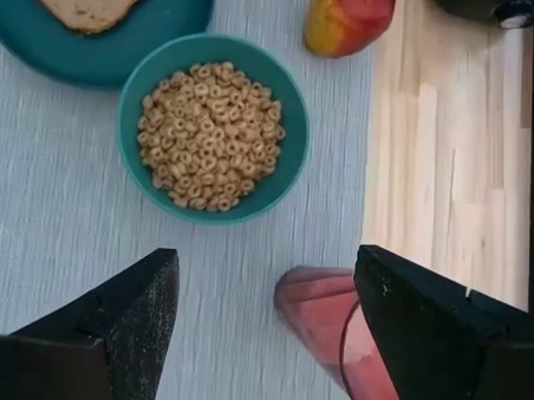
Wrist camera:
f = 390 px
What's the hand-relative offset to the cup near 327,322? Reply in plain English. Answer: Along the gripper's own axes, the cup near 327,322 is offset from the fingertips by 46 millimetres to the right, 100 millimetres down and 94 millimetres forward.
Please estimate how far the bowl near 213,125 lies ahead of the gripper tips along its pointing axis. Reply in plain English. Answer: The along-axis distance from the fingertips to the bowl near 213,125 works out to 209 millimetres.
